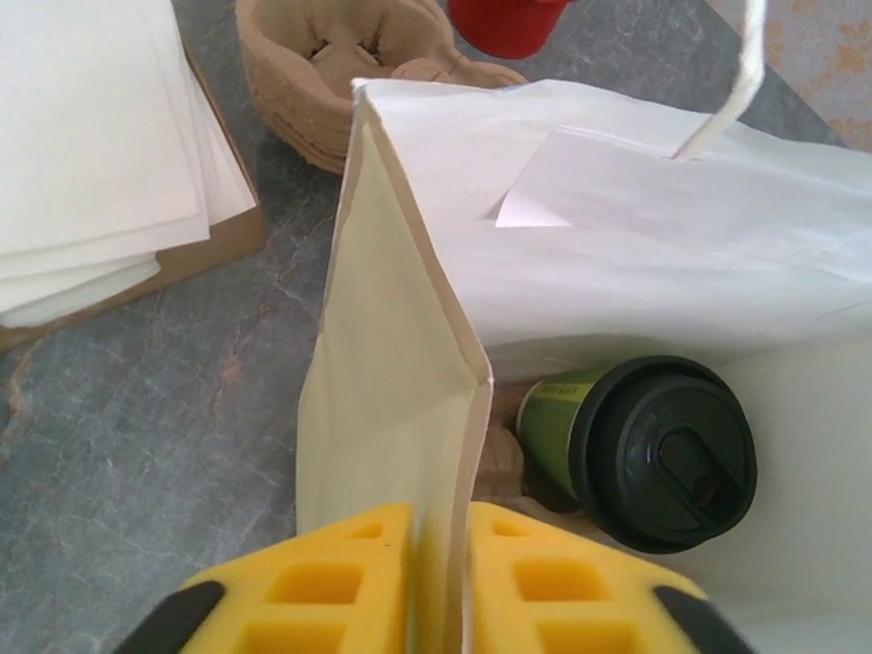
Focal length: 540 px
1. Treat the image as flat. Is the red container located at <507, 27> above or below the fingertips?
In the image, the red container located at <507, 27> is above the fingertips.
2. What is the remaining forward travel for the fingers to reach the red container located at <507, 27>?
Looks like 40.2 cm.
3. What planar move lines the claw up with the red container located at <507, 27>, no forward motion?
5.3 cm right and 10.2 cm up, roughly.
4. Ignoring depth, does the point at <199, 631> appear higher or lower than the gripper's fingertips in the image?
In the image, the point at <199, 631> appears lower than the gripper's fingertips.
